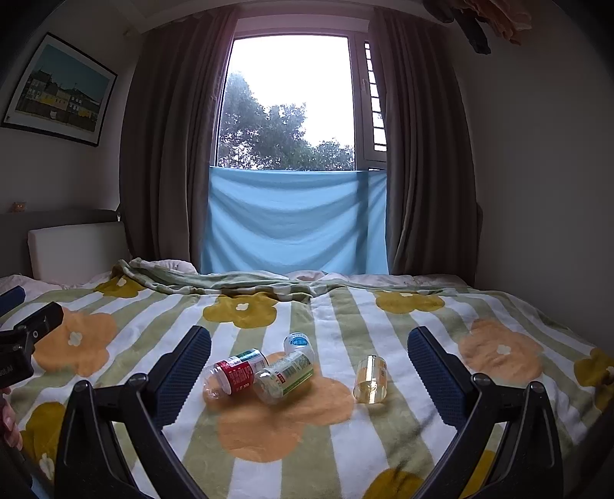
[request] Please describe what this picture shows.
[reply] The picture shows a bedroom in which several small containers lie on a bed with a floral, striped cover, with open gripper jaws in the foreground and a curtained window behind.
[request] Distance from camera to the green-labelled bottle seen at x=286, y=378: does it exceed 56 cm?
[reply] No.
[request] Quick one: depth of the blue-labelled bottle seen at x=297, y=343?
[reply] 49.9 cm.
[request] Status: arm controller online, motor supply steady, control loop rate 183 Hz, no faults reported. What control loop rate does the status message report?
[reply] The reported control loop rate is 183 Hz.
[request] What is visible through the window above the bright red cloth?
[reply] The cloth is blue; trees and sky are visible.
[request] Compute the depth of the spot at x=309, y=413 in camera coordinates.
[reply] 35.7 cm.
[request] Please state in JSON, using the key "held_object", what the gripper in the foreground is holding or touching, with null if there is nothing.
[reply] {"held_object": null}
